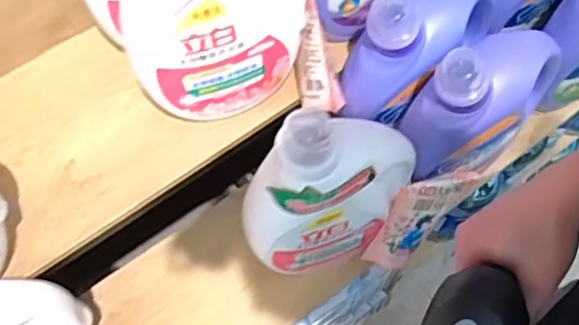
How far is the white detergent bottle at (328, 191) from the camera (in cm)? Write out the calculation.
Edges: (364, 120), (279, 272)
Real size ≈ 19.1 cm
Apparent size = √((364 − 279)² + (272 − 120)²) = 174 px
Focal length ≈ 610 px
Distance = focal length × real size / apparent size = 610 × 19.1 / 174 = 67.0 cm
